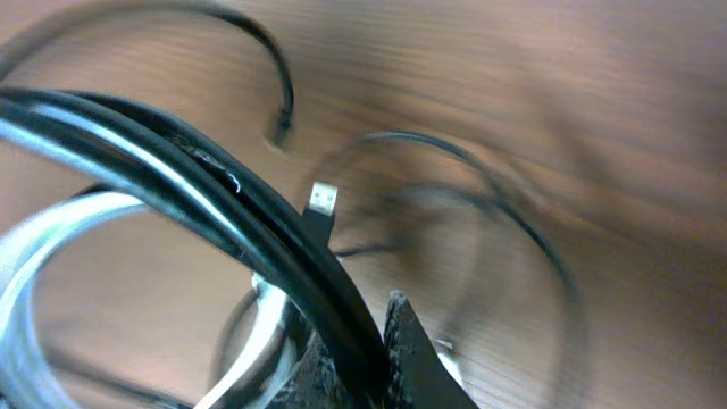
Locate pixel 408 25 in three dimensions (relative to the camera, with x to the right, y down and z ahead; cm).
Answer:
(3.4, -12.3, 25.5)

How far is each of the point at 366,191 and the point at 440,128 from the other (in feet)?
0.195

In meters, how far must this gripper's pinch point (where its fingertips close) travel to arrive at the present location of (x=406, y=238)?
0.124

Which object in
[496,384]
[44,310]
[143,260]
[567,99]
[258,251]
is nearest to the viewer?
[258,251]

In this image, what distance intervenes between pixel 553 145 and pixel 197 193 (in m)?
0.190

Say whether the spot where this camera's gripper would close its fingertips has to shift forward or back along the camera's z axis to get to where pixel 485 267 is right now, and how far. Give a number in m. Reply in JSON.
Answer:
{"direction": "forward", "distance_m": 0.100}

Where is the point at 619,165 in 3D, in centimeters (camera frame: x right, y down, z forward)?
(13.2, -1.9, 18.6)

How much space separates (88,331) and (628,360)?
1.152 feet

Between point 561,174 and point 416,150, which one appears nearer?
point 561,174

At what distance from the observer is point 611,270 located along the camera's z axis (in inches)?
6.88

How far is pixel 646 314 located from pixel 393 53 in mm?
206

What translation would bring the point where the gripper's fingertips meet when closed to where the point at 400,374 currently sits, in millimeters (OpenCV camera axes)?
(7, -5, -32)

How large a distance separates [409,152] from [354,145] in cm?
3.8

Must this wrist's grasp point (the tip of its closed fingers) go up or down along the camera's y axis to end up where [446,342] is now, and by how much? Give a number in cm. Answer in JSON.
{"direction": "down", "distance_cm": 3.8}

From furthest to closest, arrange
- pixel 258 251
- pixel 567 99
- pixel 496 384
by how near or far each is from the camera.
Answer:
pixel 567 99
pixel 496 384
pixel 258 251

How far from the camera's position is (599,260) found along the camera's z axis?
17.8 cm

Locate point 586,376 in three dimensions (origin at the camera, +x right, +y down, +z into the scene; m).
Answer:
(0.104, 0.079, 0.167)

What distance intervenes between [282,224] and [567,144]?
0.179 metres

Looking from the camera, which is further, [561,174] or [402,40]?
[402,40]

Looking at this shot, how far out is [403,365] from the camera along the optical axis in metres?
0.063

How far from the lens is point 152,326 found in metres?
0.261

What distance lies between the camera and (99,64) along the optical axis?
0.376 meters

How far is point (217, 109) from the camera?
0.976ft

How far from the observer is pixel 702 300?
0.526ft

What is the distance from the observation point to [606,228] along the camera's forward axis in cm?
18.0

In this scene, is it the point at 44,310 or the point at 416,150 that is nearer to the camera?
the point at 416,150

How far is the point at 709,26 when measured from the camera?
7.45 inches
